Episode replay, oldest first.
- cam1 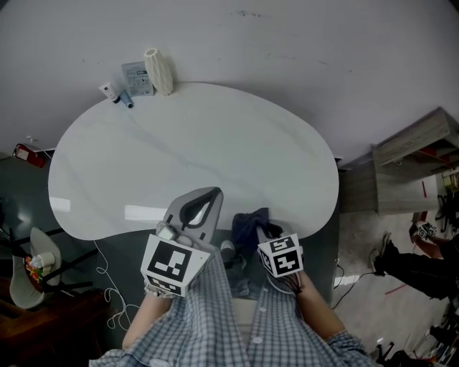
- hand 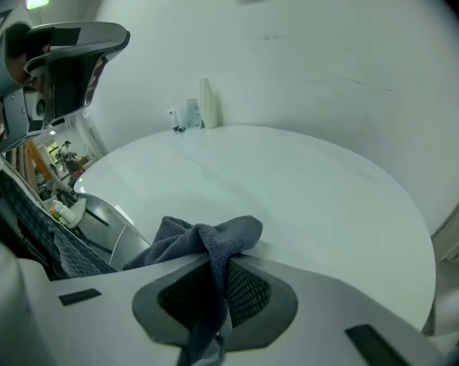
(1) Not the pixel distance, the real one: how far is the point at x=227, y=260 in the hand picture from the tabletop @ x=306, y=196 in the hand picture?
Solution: 152 mm
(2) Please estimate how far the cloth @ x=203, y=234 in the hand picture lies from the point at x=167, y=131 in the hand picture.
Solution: 769 mm
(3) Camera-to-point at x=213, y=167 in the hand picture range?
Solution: 271 mm
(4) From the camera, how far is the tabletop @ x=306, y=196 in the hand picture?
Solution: 178 mm
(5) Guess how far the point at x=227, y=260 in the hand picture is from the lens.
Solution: 85 mm
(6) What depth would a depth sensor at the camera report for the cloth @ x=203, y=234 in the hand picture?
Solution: 94 mm
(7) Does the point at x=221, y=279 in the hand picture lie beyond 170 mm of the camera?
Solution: No
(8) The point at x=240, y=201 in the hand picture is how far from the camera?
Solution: 187 mm
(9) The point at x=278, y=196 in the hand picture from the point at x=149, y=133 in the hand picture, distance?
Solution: 1110 mm
